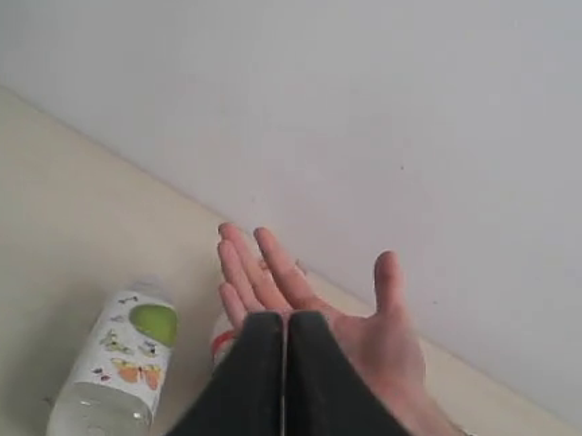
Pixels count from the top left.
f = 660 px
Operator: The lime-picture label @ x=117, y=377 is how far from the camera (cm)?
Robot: 43.3 cm.
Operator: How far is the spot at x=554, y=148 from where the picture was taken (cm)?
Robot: 64.1 cm.
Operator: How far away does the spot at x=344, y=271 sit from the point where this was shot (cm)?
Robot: 78.3 cm.
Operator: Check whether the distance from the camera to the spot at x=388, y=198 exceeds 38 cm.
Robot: Yes.
